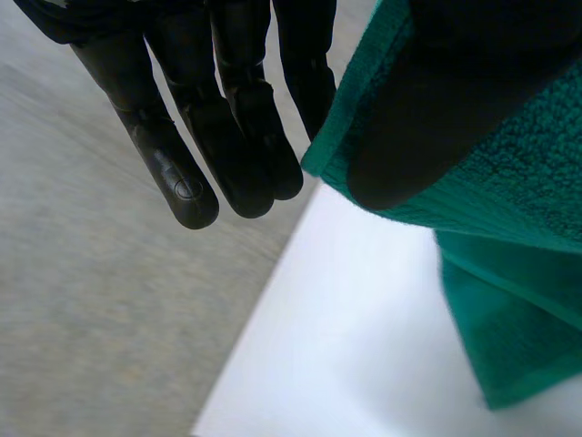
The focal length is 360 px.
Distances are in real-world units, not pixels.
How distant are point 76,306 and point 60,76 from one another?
389 mm

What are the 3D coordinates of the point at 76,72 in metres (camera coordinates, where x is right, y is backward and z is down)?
(-0.374, -0.615, -0.259)

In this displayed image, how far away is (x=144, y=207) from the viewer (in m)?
0.640

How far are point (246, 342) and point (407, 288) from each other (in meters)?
0.371

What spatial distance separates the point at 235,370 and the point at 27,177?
469 millimetres

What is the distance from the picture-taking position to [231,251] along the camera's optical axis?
2.292ft

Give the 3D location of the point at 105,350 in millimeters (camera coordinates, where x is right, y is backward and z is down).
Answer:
(-311, -593, 217)

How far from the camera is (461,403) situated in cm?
26.7

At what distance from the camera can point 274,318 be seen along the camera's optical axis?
1.984 ft

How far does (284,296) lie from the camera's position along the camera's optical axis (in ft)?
2.028

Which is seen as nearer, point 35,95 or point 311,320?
point 311,320

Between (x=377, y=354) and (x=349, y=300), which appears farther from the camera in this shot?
(x=349, y=300)

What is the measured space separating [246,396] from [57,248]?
0.386m

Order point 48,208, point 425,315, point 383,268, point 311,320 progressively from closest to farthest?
point 425,315 → point 383,268 → point 311,320 → point 48,208

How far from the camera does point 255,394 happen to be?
1.701 feet

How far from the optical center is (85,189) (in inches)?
23.74

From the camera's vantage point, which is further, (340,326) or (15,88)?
(15,88)

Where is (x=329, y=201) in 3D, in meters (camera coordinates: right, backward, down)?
(0.072, -0.679, -0.038)

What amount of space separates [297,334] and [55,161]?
486mm

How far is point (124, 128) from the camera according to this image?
0.638 meters

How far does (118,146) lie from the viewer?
632 mm

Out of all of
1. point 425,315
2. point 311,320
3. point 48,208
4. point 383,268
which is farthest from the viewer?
point 48,208

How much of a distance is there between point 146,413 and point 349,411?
429mm
